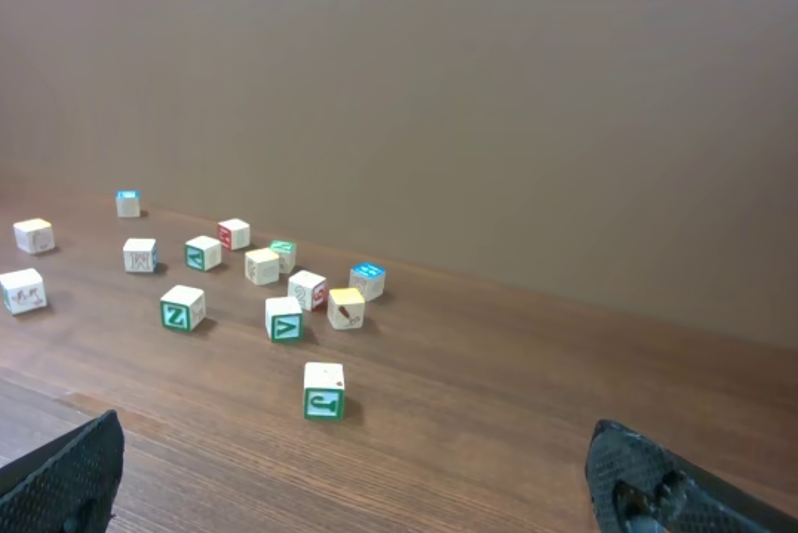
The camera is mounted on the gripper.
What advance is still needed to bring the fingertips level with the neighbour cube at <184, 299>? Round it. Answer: 13 inches forward.
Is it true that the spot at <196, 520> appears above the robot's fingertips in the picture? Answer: No.
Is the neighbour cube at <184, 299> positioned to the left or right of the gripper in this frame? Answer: That's left.
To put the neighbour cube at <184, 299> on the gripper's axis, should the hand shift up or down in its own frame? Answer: Move down.
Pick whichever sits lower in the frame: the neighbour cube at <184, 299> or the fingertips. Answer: In the frame, the fingertips appear lower than the neighbour cube at <184, 299>.
